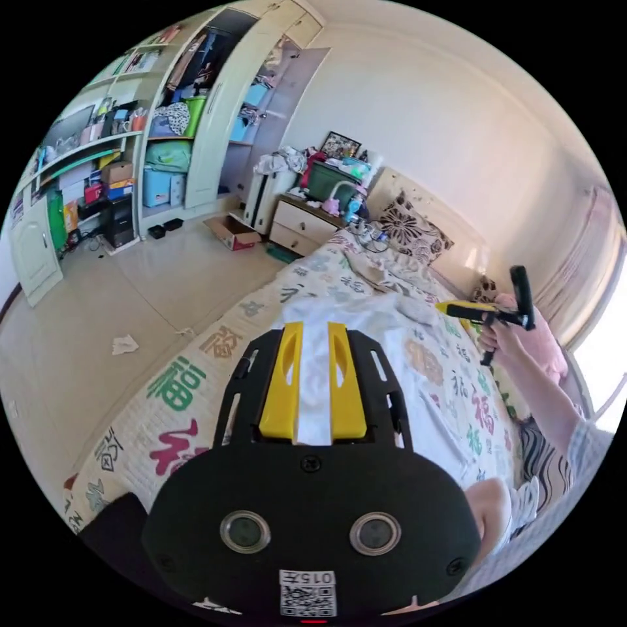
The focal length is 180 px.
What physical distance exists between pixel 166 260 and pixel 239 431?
4.190 feet

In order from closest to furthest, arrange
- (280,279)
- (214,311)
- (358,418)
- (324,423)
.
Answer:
(358,418), (324,423), (280,279), (214,311)

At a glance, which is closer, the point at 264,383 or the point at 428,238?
the point at 264,383

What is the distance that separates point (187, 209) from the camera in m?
1.14

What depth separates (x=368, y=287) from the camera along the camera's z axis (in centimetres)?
66.3

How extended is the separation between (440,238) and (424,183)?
19.42 inches

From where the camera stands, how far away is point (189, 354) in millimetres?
267

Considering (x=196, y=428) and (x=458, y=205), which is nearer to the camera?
(x=196, y=428)

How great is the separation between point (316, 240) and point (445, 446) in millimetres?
1202

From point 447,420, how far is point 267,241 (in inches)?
57.73

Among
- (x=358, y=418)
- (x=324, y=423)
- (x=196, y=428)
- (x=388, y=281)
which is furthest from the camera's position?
(x=388, y=281)

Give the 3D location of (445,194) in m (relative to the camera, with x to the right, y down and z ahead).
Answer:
(1.036, -0.983, 1.023)

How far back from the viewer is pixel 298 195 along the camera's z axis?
3.687 feet

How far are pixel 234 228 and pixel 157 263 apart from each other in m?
0.58

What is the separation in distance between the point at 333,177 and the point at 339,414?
137.1 cm

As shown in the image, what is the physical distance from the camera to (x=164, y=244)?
3.145 feet

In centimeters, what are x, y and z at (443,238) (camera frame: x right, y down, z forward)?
(90.6, -56.8, 103.3)

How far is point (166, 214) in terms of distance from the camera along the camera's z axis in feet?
3.25

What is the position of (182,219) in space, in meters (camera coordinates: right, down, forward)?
(-1.118, -0.842, 1.160)

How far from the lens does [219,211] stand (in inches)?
58.08

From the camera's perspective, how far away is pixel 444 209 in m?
1.08

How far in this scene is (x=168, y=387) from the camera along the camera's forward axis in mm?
212

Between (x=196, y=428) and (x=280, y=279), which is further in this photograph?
(x=280, y=279)
